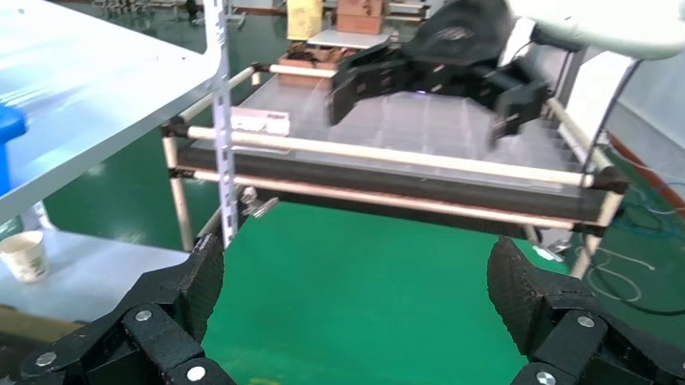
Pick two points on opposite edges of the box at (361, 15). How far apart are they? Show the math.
Actual span ~ 37.2 cm
Edges: (336, 15), (382, 15)
Span in pixels = 382 - 336 = 46 px
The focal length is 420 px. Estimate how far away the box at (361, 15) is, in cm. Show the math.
Depth = focal length * actual span / span in pixels = 420 * 37.2 / 46 = 339.7 cm
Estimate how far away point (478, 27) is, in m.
0.327
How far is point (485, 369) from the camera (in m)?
0.543
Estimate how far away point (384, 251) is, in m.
0.729
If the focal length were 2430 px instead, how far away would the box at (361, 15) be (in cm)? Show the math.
Depth = focal length * actual span / span in pixels = 2430 * 37.2 / 46 = 1965.1 cm
